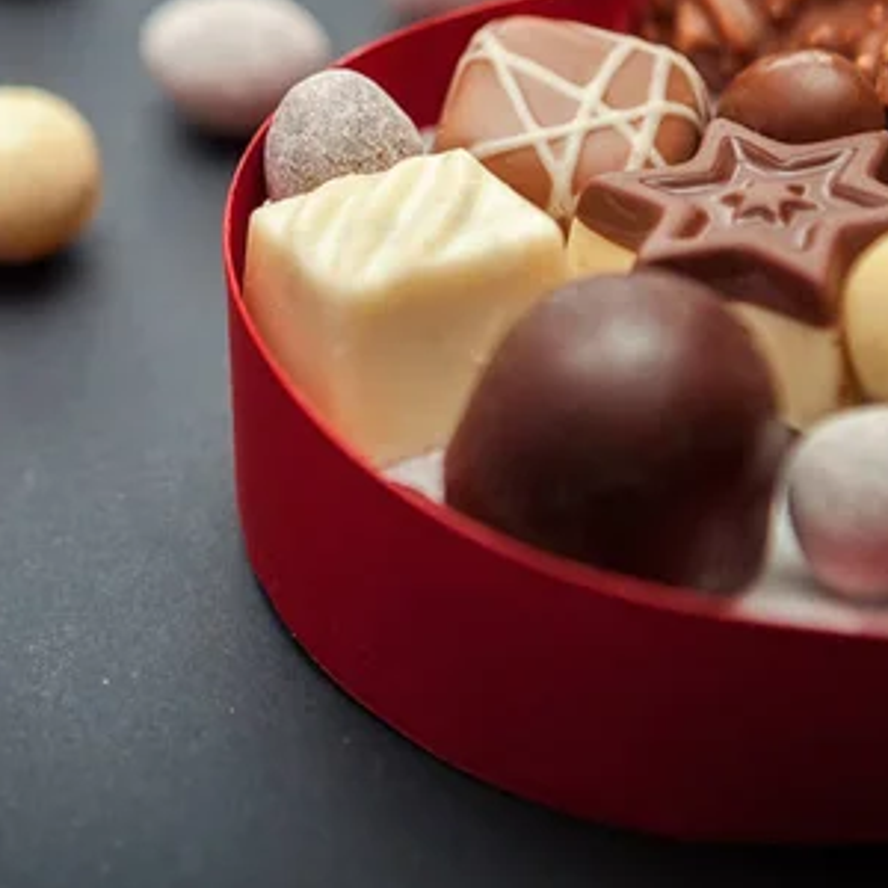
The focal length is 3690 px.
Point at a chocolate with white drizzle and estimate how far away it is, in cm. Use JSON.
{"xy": [569, 108], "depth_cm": 34.6}
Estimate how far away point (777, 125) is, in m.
0.34
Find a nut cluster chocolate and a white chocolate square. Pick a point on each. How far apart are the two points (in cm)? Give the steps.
Nut cluster chocolate: pixel (862, 19), depth ≈ 35.7 cm
White chocolate square: pixel (398, 294), depth ≈ 32.2 cm
Difference across the image ≈ 5.4 cm
Depth difference = 35.7 − 32.2 = 3.5 cm
Distance = √(difference across the image² + depth difference²) = √(5.4² + 3.5²) = 6.4 cm
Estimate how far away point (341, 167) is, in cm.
34.1
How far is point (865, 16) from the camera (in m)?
0.36
